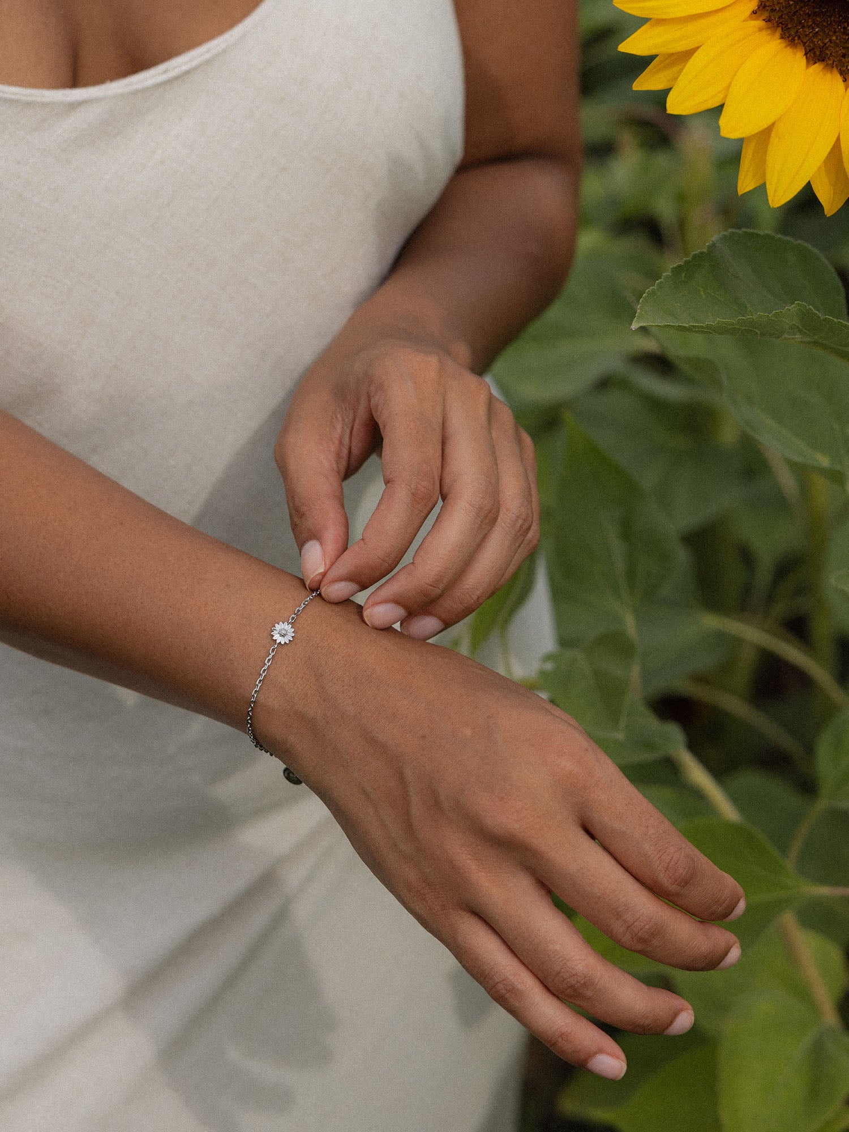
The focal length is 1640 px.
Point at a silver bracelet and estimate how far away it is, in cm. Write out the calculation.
Pixel: (277, 637)
Endpoints: (286, 780), (313, 590)
Size in the image = sqrt((313 - 286)**2 + (780 - 590)**2) = 192 px
Actual size ~ 6.1 cm
Distance from the camera = focal length * actual size / size in the image = 1640 * 6.1 / 192 = 52.1 cm
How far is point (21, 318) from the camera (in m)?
0.598
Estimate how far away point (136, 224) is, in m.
0.611
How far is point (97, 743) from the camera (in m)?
0.664
